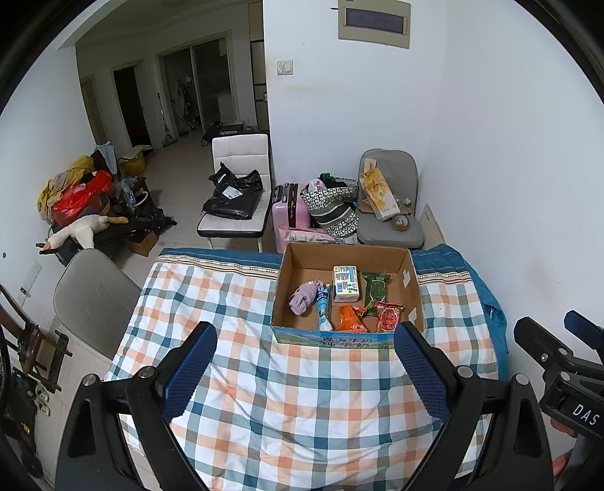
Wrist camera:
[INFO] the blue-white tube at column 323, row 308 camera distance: 54.8 centimeters
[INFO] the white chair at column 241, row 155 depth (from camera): 132.4 centimeters
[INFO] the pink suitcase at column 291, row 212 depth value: 130.3 centimeters
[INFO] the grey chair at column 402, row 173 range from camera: 123.2 centimeters
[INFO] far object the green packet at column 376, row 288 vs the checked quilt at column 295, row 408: the green packet
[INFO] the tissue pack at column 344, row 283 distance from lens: 57.5 centimeters
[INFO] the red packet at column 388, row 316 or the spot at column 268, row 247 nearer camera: the red packet at column 388, row 316
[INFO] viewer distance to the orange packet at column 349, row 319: 50.3 centimeters
